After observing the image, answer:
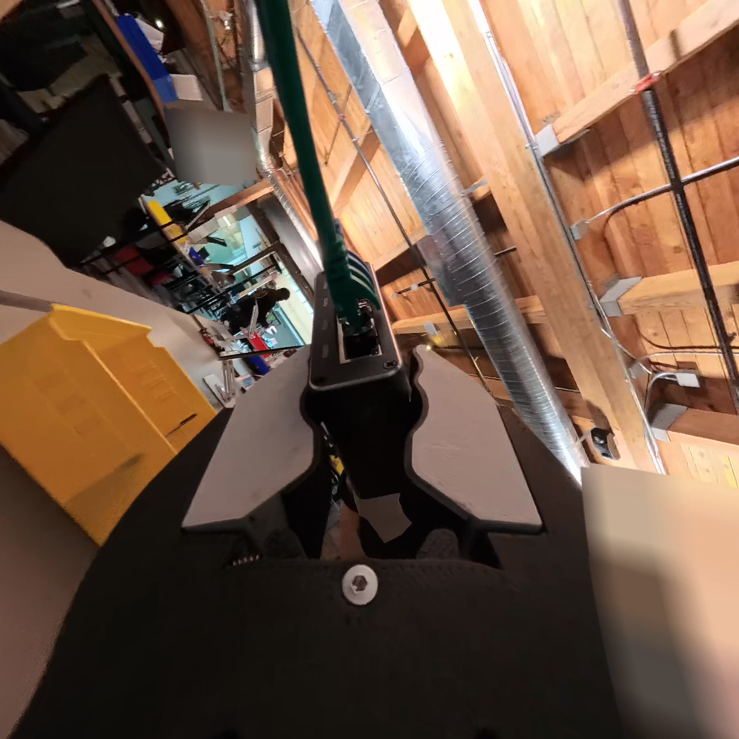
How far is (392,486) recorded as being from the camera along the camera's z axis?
0.121m

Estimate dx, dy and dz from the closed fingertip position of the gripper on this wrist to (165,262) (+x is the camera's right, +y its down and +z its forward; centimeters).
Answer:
(-280.0, -145.9, 411.7)

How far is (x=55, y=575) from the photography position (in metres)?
0.233

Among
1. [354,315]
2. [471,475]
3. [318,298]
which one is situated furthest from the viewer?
[318,298]

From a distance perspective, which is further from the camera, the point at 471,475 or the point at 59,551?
the point at 59,551

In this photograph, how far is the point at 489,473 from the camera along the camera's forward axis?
0.238 feet

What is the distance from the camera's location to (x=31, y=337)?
254mm

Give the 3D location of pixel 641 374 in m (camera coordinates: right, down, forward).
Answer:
(2.252, 0.040, 2.564)

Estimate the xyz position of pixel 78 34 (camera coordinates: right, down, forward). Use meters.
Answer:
(-1.495, -1.720, 1.592)

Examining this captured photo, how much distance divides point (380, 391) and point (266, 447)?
35 millimetres

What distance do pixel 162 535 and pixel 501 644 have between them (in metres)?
0.062

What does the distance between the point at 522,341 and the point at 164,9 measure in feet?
24.760

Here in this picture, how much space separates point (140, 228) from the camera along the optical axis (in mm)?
3576

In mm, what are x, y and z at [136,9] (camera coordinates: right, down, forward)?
(-3600, -5556, 4789)

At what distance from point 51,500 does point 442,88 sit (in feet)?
12.340

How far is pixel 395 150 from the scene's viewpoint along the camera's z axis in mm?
2457

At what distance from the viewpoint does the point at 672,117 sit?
1.742 metres

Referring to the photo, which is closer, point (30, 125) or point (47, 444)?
point (47, 444)

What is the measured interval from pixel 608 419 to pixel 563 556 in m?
3.311

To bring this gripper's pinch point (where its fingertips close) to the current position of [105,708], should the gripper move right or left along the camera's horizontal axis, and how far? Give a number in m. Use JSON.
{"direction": "left", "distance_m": 0.033}

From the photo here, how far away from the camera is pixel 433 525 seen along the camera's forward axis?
7.0 cm

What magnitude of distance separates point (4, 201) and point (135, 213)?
3.800 m

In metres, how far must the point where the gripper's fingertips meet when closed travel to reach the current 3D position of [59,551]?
0.309

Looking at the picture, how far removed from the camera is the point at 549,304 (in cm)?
246.7

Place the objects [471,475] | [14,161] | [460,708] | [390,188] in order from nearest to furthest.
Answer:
[460,708] < [471,475] < [14,161] < [390,188]

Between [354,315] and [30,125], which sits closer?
[354,315]

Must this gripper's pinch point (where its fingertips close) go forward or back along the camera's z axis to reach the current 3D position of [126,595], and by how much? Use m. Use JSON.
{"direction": "back", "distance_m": 0.092}
